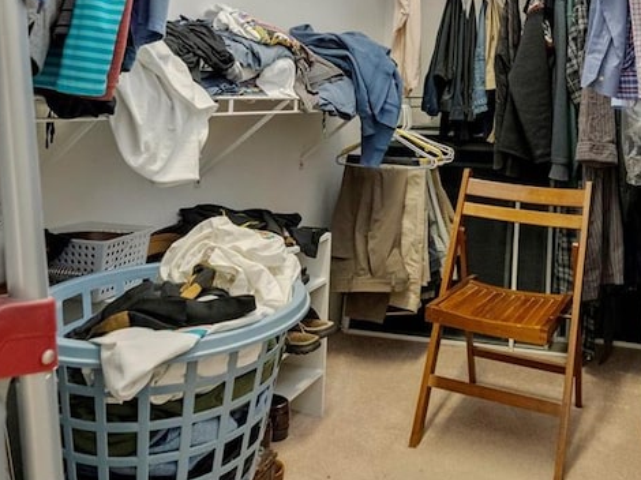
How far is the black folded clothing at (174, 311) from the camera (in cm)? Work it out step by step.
Edges: (76, 327), (256, 309)
Actual size: about 29.1 cm
Apparent size = sqrt((256 - 76)^2 + (327 - 309)^2) = 181 px
Focal length: about 630 px
Distance = focal length * actual size / apparent size = 630 * 29.1 / 181 = 101.3 cm
